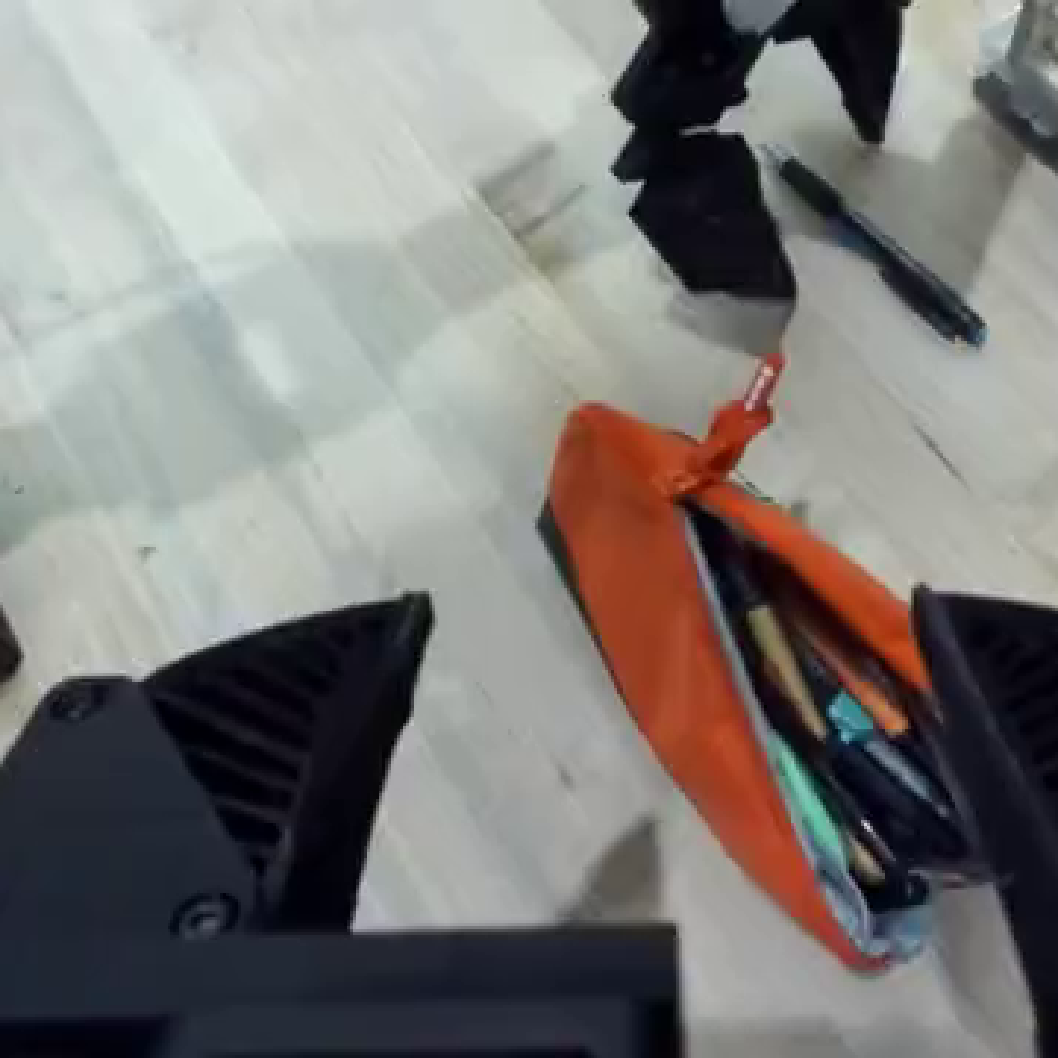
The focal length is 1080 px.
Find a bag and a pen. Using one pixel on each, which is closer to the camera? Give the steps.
Bag: at (653, 524), depth ≈ 38.1 cm
Pen: at (933, 298), depth ≈ 48.7 cm
Comparison: 38.1 < 48.7
Closer: bag
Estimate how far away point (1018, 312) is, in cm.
49.1
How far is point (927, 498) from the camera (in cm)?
46.4
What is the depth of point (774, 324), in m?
0.499
